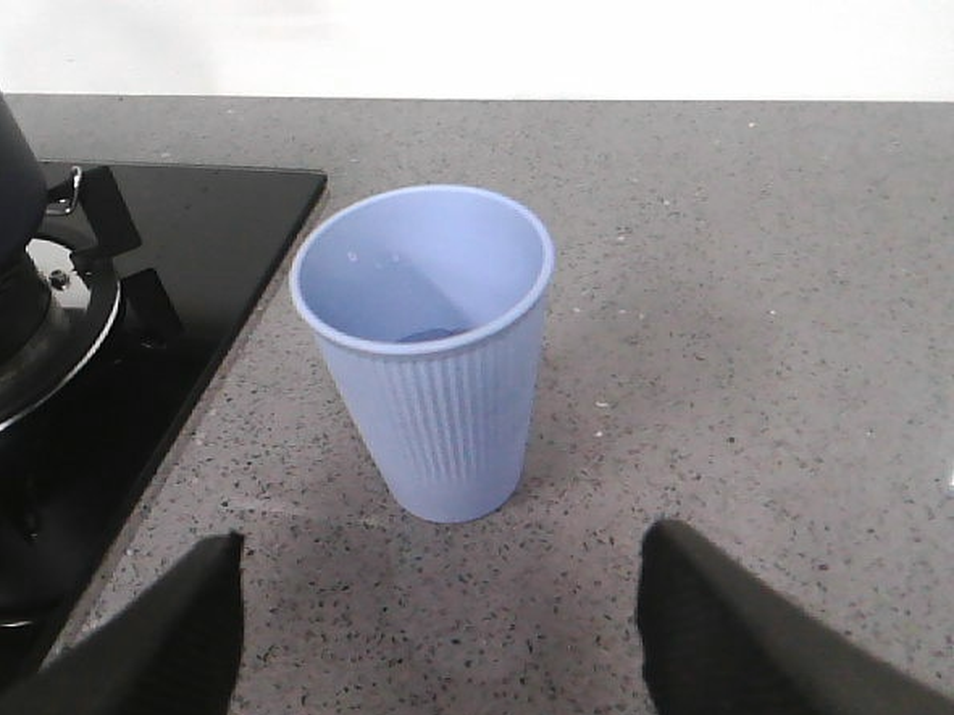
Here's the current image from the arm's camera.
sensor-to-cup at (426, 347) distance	218 mm.
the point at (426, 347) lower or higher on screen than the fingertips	Higher.
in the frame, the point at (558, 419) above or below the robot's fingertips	Above.
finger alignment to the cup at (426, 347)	4 mm to the left and 0 mm up.
